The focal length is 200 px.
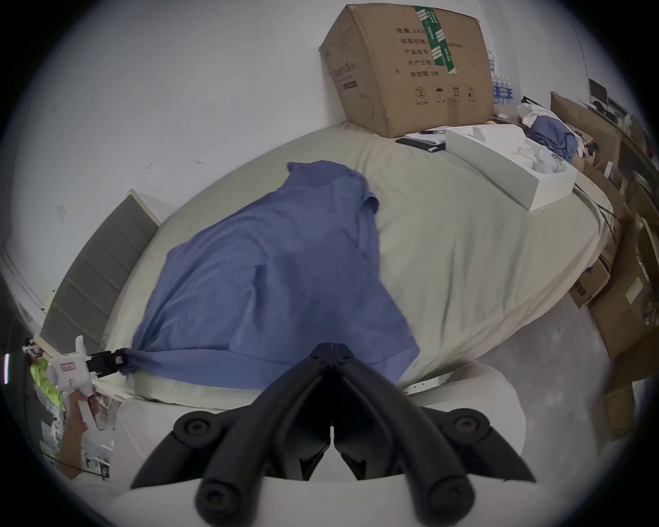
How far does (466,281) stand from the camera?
0.621 feet

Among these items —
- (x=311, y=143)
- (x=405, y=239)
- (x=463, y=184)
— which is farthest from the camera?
(x=311, y=143)

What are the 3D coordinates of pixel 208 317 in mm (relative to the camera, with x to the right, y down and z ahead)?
(-200, 88, 277)

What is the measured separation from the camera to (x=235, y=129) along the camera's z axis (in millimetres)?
872

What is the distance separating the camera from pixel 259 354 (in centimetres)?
20.2

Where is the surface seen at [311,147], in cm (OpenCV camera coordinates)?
(-7.1, -48.0, 71.1)

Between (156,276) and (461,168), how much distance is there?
0.91 meters

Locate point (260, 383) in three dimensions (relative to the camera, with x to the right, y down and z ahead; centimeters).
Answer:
(-7.7, 13.3, 18.4)

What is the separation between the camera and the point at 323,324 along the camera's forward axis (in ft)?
0.68

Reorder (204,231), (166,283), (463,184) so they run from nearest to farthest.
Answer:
(463,184) < (166,283) < (204,231)

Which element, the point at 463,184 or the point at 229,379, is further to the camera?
the point at 463,184

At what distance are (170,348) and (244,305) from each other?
18.1 cm

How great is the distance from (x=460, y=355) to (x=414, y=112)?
691 mm

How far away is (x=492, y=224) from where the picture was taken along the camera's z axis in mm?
220

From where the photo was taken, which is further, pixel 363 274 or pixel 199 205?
pixel 199 205

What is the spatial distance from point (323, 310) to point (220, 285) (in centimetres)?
21.2

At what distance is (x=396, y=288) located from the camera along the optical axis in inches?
8.53

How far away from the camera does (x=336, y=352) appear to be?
9.4 cm

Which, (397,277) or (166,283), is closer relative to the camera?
(397,277)

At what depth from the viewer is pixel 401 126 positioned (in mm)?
516

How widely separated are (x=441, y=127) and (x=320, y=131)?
66.0 centimetres

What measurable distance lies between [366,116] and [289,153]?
0.37 metres

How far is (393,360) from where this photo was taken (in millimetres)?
167
